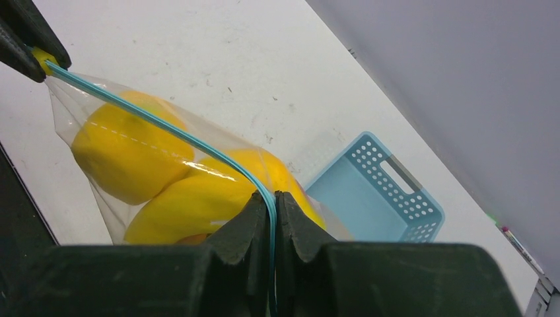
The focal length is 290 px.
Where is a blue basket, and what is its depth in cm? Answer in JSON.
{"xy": [385, 214], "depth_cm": 55.7}
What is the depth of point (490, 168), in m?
0.642
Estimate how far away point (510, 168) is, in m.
0.610
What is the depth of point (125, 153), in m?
0.154
